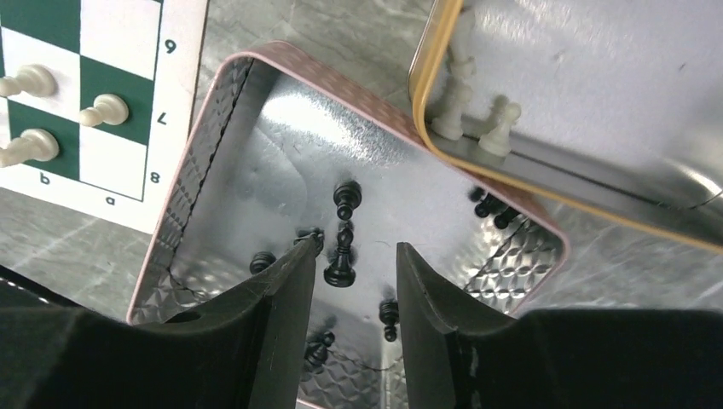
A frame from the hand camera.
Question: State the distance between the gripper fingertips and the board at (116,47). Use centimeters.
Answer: Distance from the claw tips to the board at (116,47) is estimated at 15.4 cm.

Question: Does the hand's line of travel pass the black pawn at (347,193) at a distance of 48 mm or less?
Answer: Yes

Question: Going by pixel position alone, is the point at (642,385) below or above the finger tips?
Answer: In the image, the point at (642,385) is below the finger tips.

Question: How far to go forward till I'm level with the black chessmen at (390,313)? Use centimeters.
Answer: The forward offset of the black chessmen at (390,313) from the gripper's fingertips along the gripper's axis is 1.9 cm.

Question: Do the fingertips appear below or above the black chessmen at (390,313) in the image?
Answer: The fingertips appear above the black chessmen at (390,313) in the image.

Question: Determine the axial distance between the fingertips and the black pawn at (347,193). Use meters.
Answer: The gripper's remaining advance to be level with the black pawn at (347,193) is 0.053 m.

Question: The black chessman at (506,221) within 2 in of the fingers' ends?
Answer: No

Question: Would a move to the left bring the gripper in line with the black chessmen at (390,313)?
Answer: No

